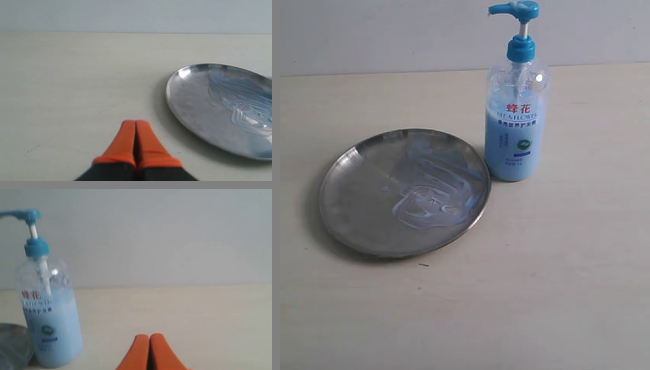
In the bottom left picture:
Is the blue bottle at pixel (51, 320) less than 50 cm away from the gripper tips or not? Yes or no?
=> yes
